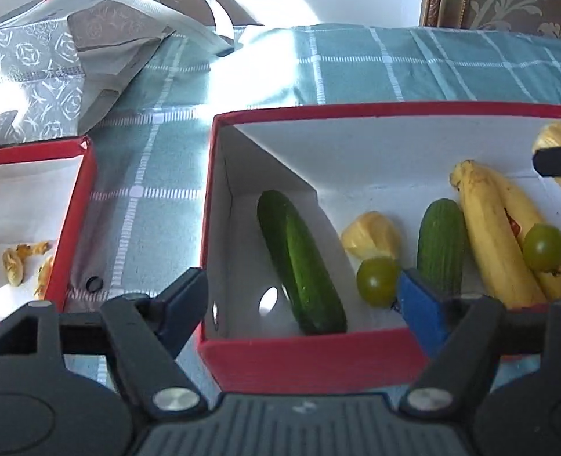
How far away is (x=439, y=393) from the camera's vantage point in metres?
0.064

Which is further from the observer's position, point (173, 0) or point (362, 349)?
point (173, 0)

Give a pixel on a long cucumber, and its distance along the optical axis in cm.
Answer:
[300, 267], 29.4 cm

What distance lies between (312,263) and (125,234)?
0.545 ft

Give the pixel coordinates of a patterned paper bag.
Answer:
[86,46]

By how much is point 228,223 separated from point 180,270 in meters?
0.057

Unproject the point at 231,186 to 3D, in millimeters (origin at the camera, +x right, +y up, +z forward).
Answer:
(-41, 35, 363)

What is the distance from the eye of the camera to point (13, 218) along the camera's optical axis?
0.361 meters

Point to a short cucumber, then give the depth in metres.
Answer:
(442, 243), 0.298 metres

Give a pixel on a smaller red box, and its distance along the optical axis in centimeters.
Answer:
(80,197), 35.3 centimeters

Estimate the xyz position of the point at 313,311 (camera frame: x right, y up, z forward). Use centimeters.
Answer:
(2.1, -5.4, 27.6)

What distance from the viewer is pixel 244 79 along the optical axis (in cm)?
48.3

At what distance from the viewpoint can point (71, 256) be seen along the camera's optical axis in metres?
0.335

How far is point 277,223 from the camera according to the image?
1.040ft

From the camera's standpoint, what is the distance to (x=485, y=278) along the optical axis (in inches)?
11.47

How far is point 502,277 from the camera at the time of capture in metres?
0.278

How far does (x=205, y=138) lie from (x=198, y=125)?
0.85 inches

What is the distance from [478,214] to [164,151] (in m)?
0.294

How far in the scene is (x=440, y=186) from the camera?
372mm

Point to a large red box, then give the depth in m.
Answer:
[376,113], 0.313 m

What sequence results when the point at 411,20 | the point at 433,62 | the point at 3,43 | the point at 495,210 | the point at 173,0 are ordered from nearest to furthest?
the point at 495,210, the point at 3,43, the point at 433,62, the point at 173,0, the point at 411,20

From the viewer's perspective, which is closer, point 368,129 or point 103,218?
point 368,129
